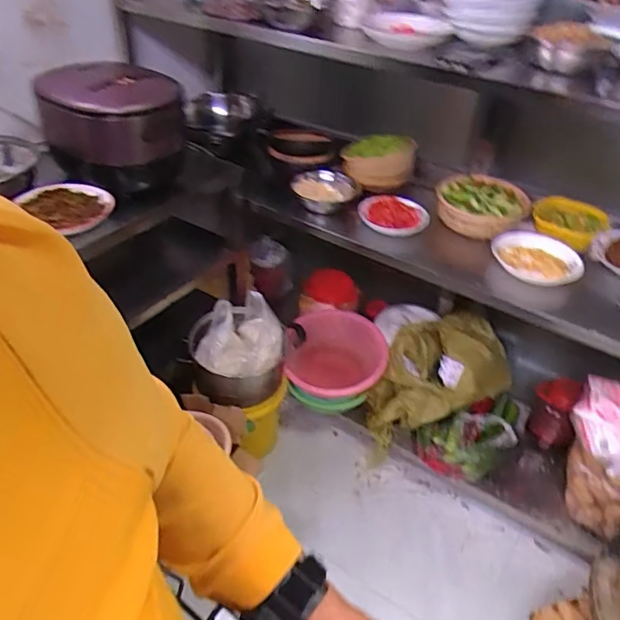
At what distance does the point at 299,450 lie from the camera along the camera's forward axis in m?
1.744

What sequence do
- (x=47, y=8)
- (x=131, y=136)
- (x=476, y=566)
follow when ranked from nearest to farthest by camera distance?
(x=131, y=136) → (x=47, y=8) → (x=476, y=566)

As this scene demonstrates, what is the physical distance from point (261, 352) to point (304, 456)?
0.447 meters

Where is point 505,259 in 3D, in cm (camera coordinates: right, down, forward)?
(46.6, -12.1, 129.0)

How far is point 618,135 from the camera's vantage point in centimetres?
93.3

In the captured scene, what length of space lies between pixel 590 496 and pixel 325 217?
0.986 m

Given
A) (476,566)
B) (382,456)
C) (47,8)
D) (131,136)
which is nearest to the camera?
(131,136)

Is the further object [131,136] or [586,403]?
[586,403]

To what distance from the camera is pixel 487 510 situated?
1.516 meters

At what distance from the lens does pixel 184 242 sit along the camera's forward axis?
5.324 ft

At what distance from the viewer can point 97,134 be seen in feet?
3.729

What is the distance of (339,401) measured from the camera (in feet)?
5.190

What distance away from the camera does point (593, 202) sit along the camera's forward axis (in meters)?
1.272

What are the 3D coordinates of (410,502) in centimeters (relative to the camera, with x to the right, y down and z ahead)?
(29.6, 56.6, 159.4)

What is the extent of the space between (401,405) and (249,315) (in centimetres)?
52.4

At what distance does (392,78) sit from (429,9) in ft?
0.849

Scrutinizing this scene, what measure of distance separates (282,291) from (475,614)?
1216mm

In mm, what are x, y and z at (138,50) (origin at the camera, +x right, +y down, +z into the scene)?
(-520, -788, 1642)

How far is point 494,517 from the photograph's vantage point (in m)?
1.507

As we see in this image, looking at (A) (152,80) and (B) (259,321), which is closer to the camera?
(A) (152,80)

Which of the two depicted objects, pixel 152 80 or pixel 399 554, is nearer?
pixel 152 80

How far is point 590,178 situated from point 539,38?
0.329m

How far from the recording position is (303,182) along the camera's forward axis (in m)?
1.477
